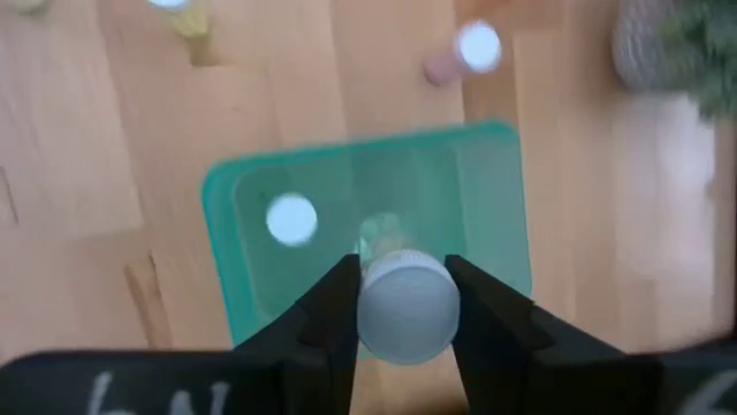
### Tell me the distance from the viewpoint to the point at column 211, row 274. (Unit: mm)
255 millimeters

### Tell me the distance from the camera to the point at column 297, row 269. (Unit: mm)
271 millimeters

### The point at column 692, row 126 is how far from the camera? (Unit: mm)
350 millimeters

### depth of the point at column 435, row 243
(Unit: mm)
296 millimeters

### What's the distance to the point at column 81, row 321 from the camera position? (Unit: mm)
239 millimeters

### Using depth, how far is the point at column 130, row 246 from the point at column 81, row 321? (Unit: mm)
57 millimeters

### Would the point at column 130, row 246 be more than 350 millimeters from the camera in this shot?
Nope

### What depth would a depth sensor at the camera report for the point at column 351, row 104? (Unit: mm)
266 millimeters

